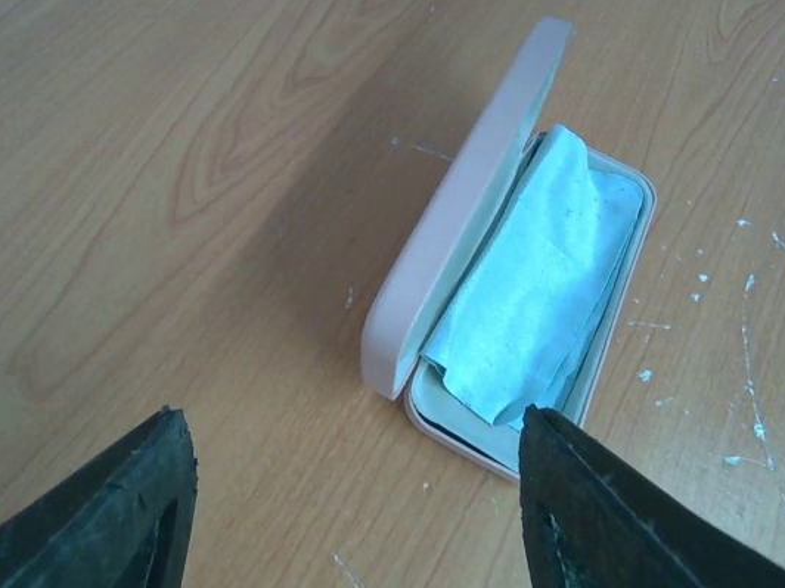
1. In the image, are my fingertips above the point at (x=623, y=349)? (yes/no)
No.
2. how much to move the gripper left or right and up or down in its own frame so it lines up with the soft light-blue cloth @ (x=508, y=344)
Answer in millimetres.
To center the soft light-blue cloth @ (x=508, y=344) on the tool axis, the gripper moves 67 millimetres right and 76 millimetres down.
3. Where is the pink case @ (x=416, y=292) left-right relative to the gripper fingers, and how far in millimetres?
Compared with the fingertips, the pink case @ (x=416, y=292) sits off to the side by 18 millimetres right.
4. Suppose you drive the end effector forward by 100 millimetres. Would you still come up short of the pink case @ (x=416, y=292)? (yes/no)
No.
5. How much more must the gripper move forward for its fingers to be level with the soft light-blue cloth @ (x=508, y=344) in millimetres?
The axial distance from the jaws to the soft light-blue cloth @ (x=508, y=344) is 136 millimetres.
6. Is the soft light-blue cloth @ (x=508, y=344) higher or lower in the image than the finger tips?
The soft light-blue cloth @ (x=508, y=344) is higher in the image.
